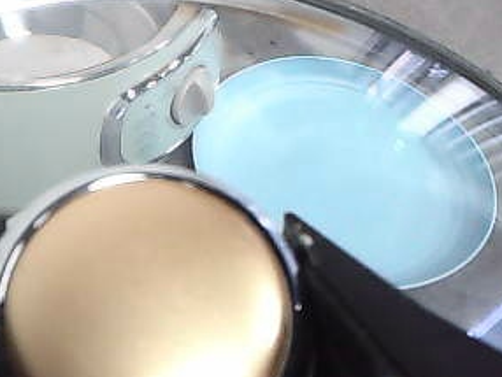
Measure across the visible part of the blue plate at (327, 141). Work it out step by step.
Real size ≈ 19.0 cm
Opposite edges: (222, 85), (489, 233)
Apparent size = sqrt((489 - 222)^2 + (233 - 85)^2) = 305 px
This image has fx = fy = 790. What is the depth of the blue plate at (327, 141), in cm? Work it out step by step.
Distance from the camera = focal length * real size / apparent size = 790 * 19.0 / 305 = 49.2 cm
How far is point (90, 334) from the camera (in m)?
0.096
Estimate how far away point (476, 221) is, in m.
0.508
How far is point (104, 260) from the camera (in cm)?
10.2
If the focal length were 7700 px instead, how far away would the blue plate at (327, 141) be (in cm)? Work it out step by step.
Distance from the camera = focal length * real size / apparent size = 7700 * 19.0 / 305 = 479.7 cm
